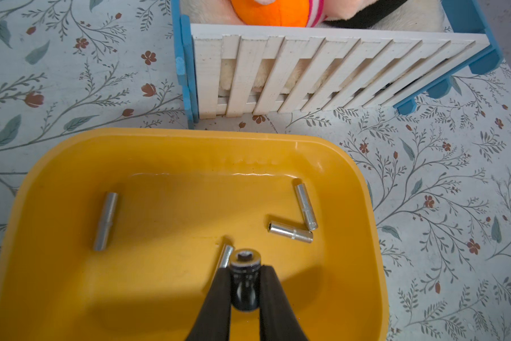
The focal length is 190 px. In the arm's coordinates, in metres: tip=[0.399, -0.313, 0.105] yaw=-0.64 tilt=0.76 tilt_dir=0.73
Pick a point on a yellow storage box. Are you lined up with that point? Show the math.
Yellow storage box: pixel (197, 138)
Where the gripper would land if lowered straight down: (232, 252)
Offset right in the image ≈ -0.033 m
Offset up in the image ≈ 0.080 m
Image right, in the arm's axes = (cos(yaw), sin(yaw)) = (cos(-0.64), sin(-0.64)) = (0.802, -0.597)
Image up, in the arm's axes = (-sin(yaw), cos(yaw)) = (0.597, 0.802)
Move = offset right × image right + offset up × image up = -0.033 × (0.802, -0.597) + 0.080 × (0.597, 0.802) = (0.021, 0.084) m
Target = tip + move = (0.399, -0.313) + (0.021, 0.084) = (0.420, -0.229) m
Length of the move = √(0.021² + 0.084²) = 0.087 m
Lined up (within 0.02 m)? 0.087 ≥ 0.02, so no
